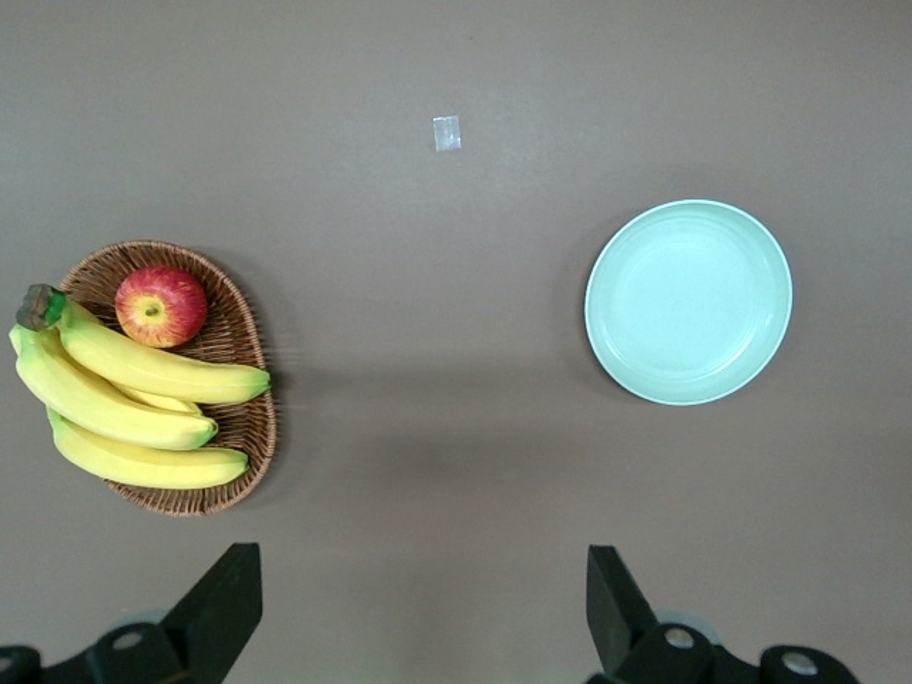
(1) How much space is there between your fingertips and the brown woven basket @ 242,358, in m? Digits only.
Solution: 0.427
